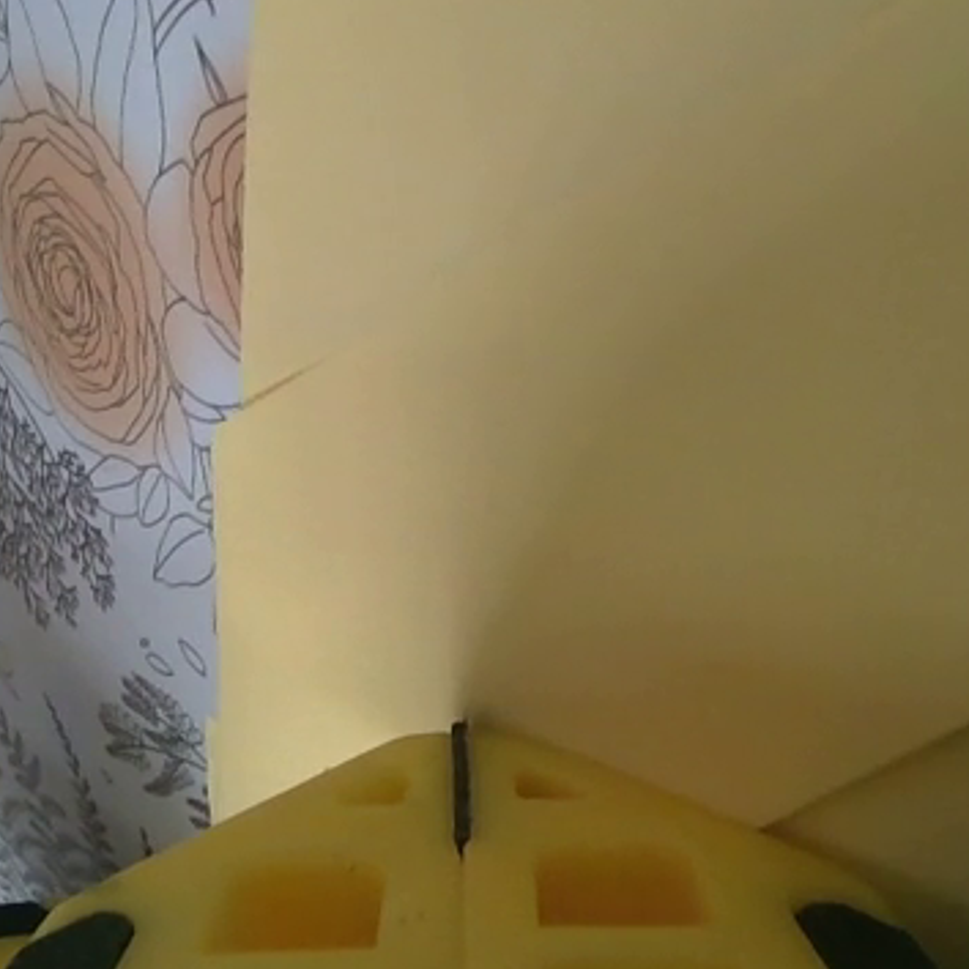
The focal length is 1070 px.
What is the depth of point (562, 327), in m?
0.071
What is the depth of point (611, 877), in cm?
7.1
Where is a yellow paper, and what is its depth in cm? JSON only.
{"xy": [899, 390], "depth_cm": 5.6}
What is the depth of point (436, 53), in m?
0.073
